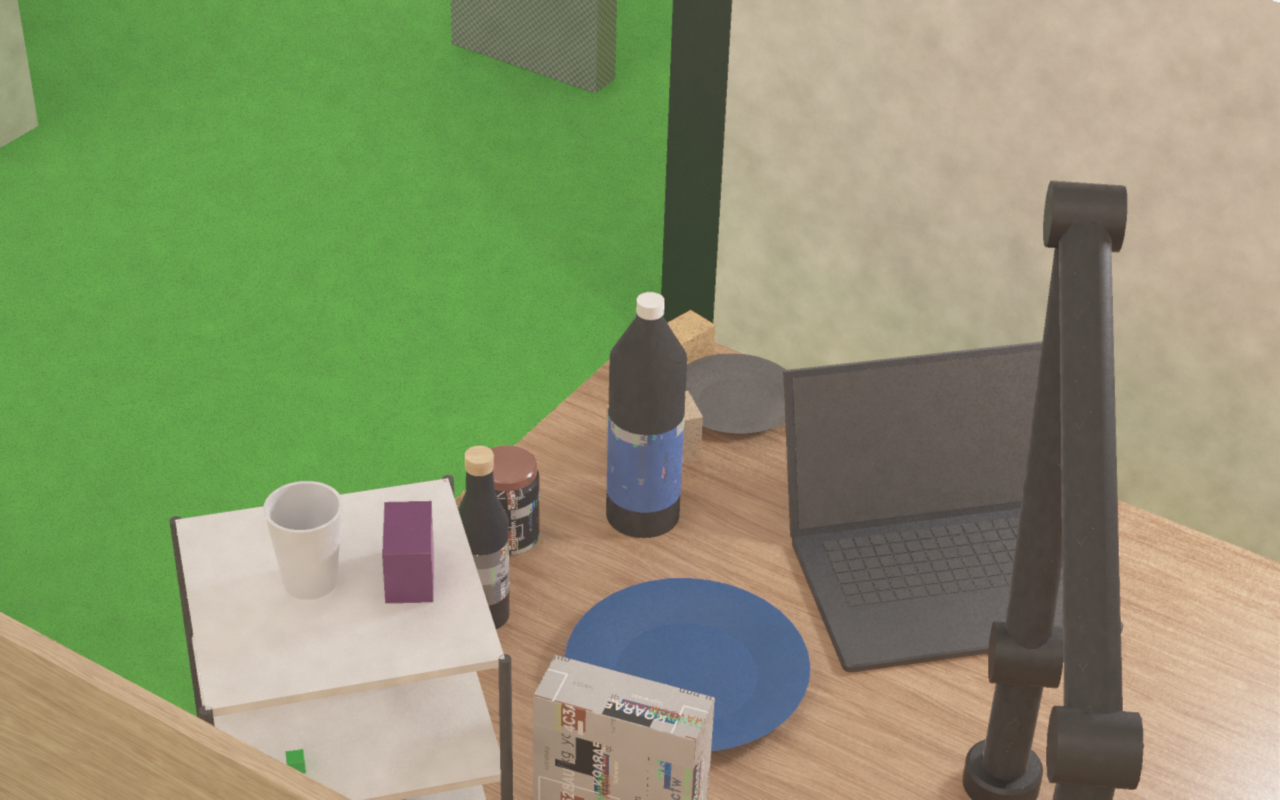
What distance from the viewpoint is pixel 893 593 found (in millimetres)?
2452

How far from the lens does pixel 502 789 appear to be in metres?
2.032

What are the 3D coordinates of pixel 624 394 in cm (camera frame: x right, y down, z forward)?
(-1.7, -0.6, 241.4)

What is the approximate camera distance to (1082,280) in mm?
1887

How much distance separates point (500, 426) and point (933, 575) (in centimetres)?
169.6

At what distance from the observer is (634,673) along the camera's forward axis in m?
2.351

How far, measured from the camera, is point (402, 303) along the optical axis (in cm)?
436.3

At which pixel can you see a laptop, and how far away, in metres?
(910, 498), 2.543 metres

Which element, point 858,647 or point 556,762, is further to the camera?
point 858,647

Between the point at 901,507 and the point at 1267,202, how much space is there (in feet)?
1.814

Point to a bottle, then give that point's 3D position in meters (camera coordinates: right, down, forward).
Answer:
[646,424], at (0.007, 0.028, 2.429)

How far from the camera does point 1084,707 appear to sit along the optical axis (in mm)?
1692

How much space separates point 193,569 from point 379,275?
2.463 m

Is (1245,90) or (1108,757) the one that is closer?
(1108,757)

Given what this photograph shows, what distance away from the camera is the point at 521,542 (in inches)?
98.00

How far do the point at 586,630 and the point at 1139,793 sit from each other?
615 millimetres

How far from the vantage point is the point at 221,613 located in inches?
77.51

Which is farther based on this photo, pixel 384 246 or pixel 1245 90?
pixel 384 246

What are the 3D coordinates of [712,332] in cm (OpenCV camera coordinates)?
(9.4, -8.7, 278.8)
